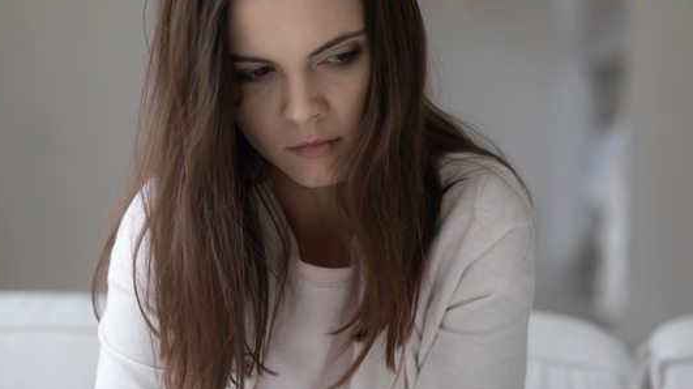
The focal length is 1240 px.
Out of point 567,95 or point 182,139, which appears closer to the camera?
point 182,139

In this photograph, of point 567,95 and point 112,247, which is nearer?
point 112,247

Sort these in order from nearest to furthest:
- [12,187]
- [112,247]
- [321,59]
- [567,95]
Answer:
[321,59] < [112,247] < [12,187] < [567,95]

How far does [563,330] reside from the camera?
168 cm

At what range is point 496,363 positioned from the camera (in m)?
1.24

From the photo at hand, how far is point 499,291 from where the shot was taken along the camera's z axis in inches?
48.8

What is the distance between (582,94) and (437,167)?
2.89 m

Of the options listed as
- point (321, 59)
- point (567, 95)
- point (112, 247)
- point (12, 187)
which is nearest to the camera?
point (321, 59)

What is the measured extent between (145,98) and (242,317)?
0.81ft

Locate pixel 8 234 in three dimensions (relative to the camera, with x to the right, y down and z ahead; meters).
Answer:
(-0.97, 0.11, 3.52)

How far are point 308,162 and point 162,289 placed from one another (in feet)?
0.65

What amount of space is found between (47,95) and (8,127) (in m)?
0.15

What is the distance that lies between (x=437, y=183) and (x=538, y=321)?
47 centimetres

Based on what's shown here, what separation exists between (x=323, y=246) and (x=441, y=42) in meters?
2.90

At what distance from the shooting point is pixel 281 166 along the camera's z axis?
125cm

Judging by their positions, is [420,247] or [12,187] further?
[12,187]

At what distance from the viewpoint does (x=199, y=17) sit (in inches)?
45.8

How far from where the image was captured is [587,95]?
4.11 metres

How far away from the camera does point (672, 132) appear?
11.8 ft

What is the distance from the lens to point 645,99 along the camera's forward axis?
359 cm

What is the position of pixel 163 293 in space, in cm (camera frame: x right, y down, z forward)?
(-19, 10, 125)

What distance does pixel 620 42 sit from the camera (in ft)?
13.3

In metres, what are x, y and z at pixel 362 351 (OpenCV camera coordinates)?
(0.02, 0.16, 1.26)
